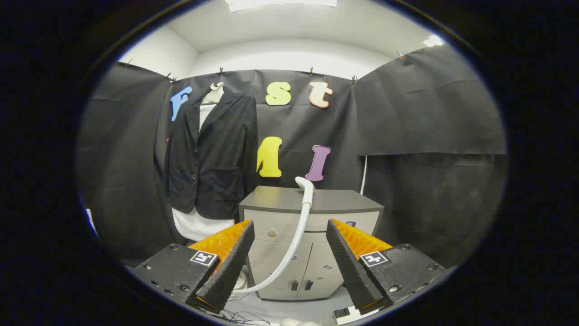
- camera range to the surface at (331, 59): 96.3 cm
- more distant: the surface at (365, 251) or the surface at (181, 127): the surface at (181, 127)
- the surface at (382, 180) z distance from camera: 82.4 cm
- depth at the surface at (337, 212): 46.5 cm
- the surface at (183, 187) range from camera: 48.3 cm
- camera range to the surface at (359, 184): 102.4 cm
